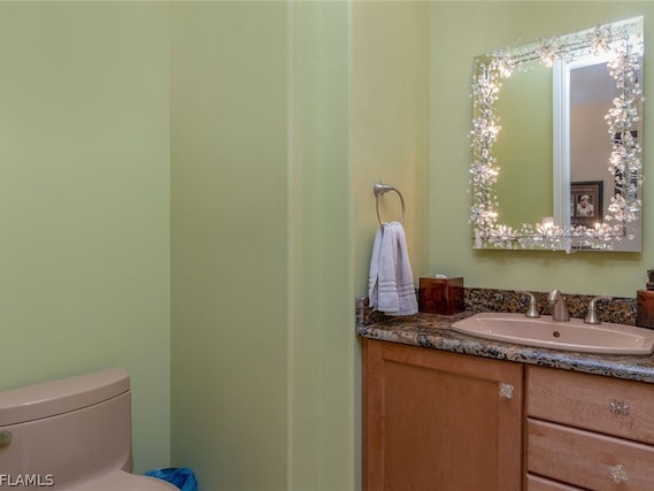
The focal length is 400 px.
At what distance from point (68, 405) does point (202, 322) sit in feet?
1.62

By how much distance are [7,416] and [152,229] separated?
774 millimetres

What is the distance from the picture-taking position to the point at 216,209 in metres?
1.52

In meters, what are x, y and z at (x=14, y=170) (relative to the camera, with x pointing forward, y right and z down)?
(1.30, -1.00, -0.24)

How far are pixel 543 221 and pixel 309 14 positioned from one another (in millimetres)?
1167

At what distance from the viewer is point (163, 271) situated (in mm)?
1700

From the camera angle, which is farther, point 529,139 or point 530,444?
point 529,139

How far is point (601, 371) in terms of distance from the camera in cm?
98

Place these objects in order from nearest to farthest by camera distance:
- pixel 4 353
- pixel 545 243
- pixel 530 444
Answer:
pixel 530 444 < pixel 4 353 < pixel 545 243

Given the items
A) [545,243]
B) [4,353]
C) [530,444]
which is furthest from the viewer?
[545,243]

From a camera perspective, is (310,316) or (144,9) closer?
(310,316)

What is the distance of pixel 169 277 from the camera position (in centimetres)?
172

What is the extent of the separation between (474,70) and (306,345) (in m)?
1.36

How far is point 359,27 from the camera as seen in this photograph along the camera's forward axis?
137 cm

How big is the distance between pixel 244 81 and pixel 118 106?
1.73ft

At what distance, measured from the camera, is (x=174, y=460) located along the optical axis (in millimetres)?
1682

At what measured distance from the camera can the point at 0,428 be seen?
114 centimetres

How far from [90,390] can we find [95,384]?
0.04 metres

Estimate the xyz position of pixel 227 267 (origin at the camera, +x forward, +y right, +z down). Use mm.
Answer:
(1480, -369, 81)

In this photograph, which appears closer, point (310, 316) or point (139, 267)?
point (310, 316)

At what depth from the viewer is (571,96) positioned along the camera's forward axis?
148 cm

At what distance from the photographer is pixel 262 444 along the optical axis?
135 centimetres

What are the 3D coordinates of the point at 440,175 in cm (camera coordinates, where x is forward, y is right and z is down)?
(181, 53, -32)
